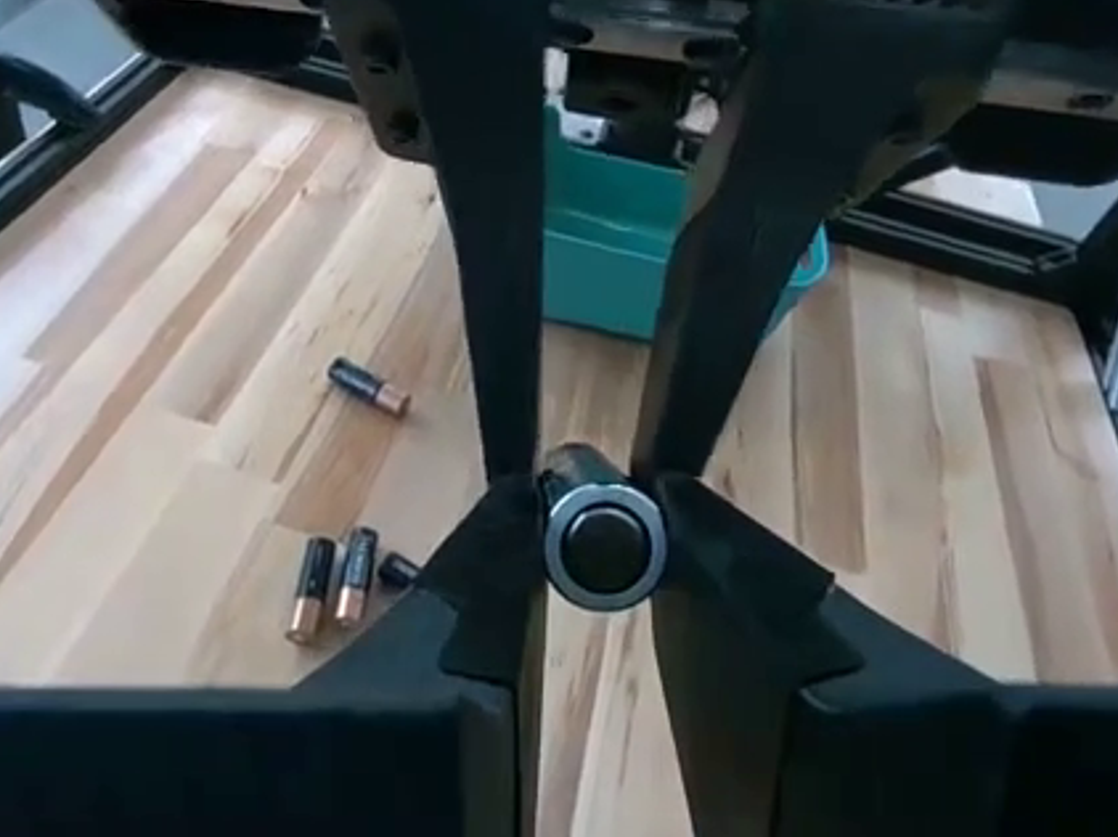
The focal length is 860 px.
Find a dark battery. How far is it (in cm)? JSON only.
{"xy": [319, 549], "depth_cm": 40.0}
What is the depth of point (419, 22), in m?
0.11
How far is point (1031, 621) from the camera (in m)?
0.46
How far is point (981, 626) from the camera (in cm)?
44.8
